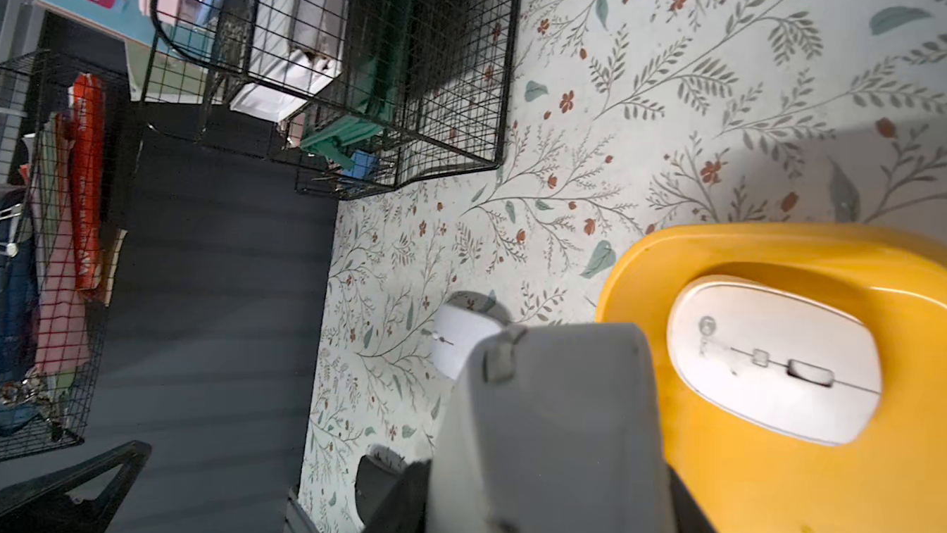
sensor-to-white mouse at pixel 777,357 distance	20.6 cm.
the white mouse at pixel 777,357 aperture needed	5.7 cm.
